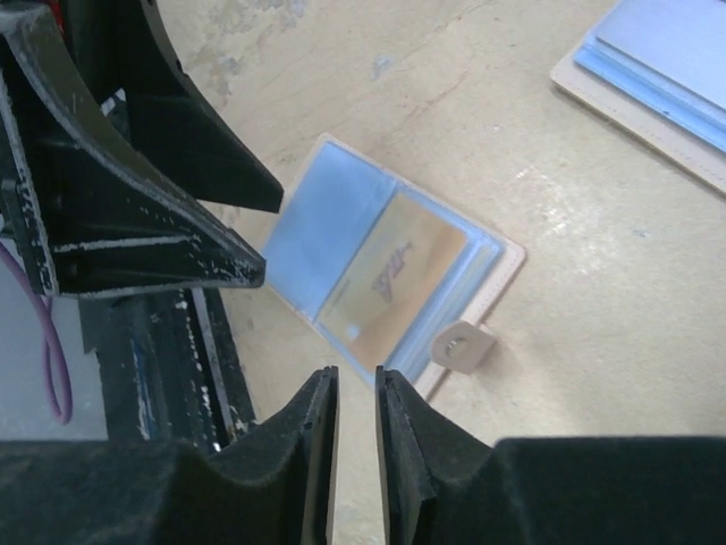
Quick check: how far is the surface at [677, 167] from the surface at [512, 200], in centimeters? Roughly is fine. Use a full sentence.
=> The surface at [512, 200] lies at a distance from the surface at [677, 167] of about 7 cm.
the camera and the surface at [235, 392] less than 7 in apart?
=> No
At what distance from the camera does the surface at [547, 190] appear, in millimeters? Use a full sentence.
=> In this image, the depth of the surface at [547, 190] is roughly 238 mm.
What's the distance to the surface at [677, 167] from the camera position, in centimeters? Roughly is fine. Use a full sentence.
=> In camera coordinates, the surface at [677, 167] has a depth of 21 cm.
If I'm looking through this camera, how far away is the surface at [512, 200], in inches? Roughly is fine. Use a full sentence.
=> The z-distance from the camera to the surface at [512, 200] is 10 in.
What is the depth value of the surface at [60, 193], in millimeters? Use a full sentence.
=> The surface at [60, 193] is at a depth of 178 mm.
